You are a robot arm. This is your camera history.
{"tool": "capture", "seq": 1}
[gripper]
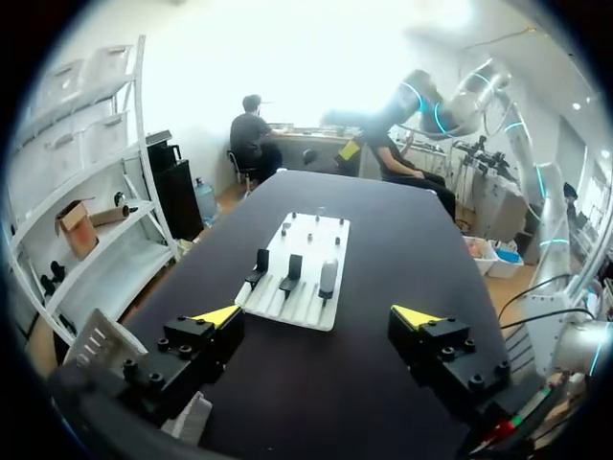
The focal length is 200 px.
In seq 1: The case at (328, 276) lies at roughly 0.28 m from the camera.
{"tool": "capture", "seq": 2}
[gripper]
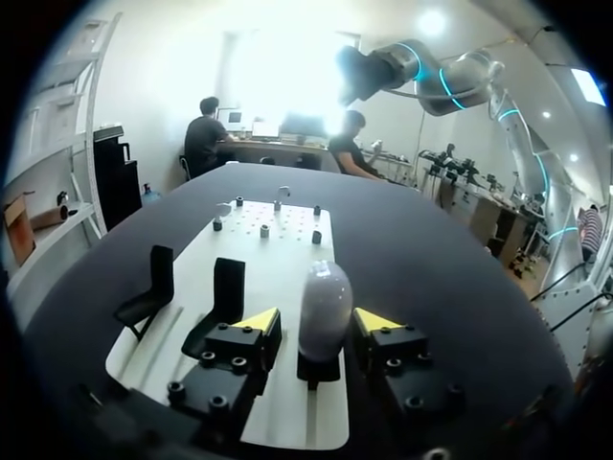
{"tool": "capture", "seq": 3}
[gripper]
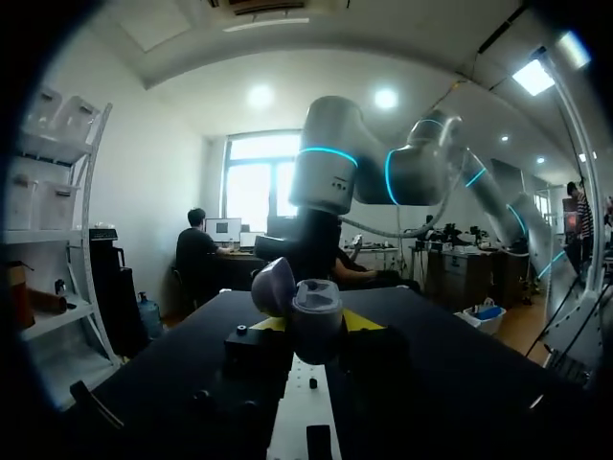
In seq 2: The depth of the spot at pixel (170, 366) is 0.08 m.
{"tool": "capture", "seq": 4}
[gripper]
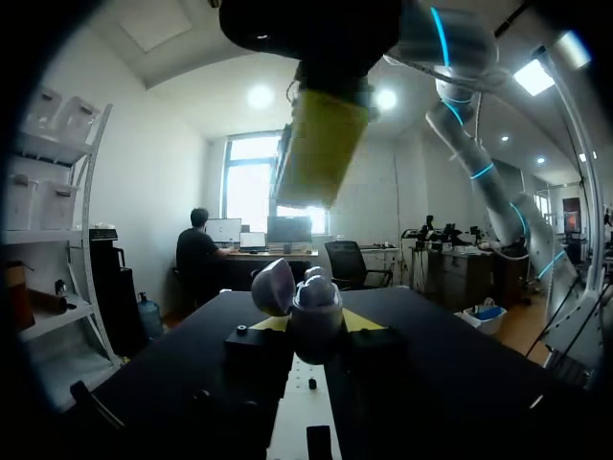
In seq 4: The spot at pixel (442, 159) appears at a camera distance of 2.49 m.
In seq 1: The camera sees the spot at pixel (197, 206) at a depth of 1.58 m.
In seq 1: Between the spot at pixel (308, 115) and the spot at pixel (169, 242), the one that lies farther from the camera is the spot at pixel (308, 115).
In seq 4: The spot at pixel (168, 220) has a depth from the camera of 1.93 m.
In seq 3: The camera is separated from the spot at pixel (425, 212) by 2.72 m.
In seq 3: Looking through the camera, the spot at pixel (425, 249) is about 2.06 m away.
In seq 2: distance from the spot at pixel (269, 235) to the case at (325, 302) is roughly 0.16 m
